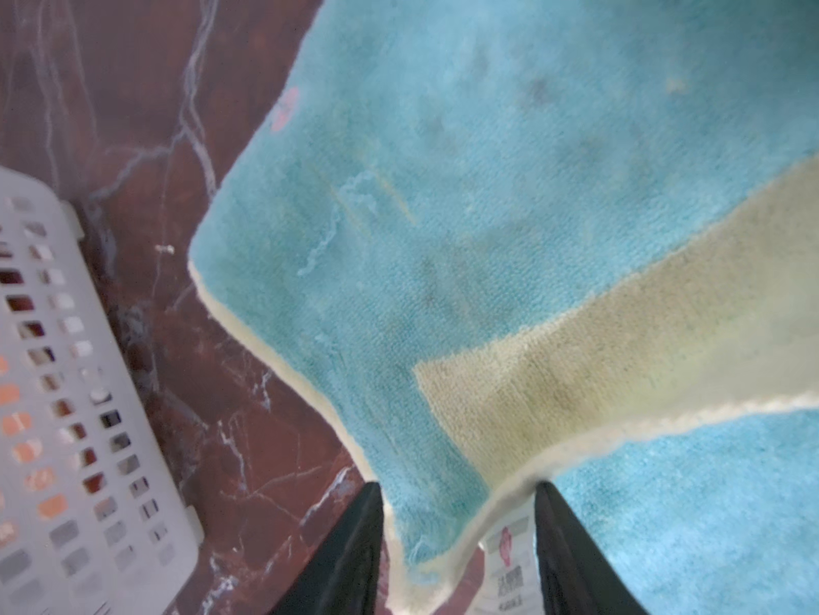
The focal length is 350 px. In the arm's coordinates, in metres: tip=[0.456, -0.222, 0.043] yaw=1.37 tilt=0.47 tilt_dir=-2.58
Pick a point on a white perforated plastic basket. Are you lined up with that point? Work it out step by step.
White perforated plastic basket: pixel (84, 530)
Spot straight below the gripper: (484, 451)
Error right in the picture ≈ -0.146 m
Error up in the picture ≈ -0.033 m
Picture right, in the arm's axes = (cos(yaw), sin(yaw)) = (cos(1.37), sin(1.37)) = (0.199, 0.980)
Picture up, in the arm's axes = (-sin(yaw), cos(yaw)) = (-0.980, 0.199)
Move = error right × picture right + error up × picture up = -0.146 × (0.199, 0.980) + (-0.033) × (-0.980, 0.199) = (0.003, -0.150) m
Target = tip + move = (0.456, -0.222) + (0.003, -0.150) = (0.459, -0.372) m
Distance to move = √(0.003² + (-0.150)²) = 0.150 m
Lined up (within 0.02 m)? 0.150 ≥ 0.02, so no
